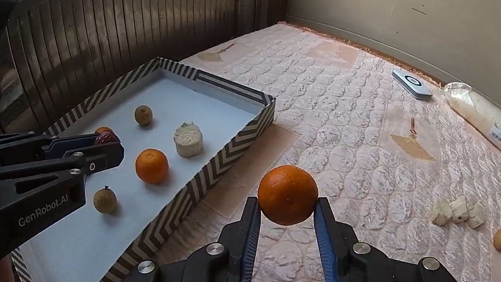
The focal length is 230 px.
Input: What's the minimum gripper opening that fits around the orange located at 287,194? Use a full sentence.
Output: To grasp the orange located at 287,194, the gripper must open about 30 millimetres.
Input: Quick one: depth of the striped box located at 228,163? Use a full sentence.
Output: The distance between the lens and the striped box located at 228,163 is 220 millimetres.
Input: What depth does the camera see the bed located at 356,142 at? Use a full sentence.
Output: The camera sees the bed located at 356,142 at a depth of 285 millimetres.
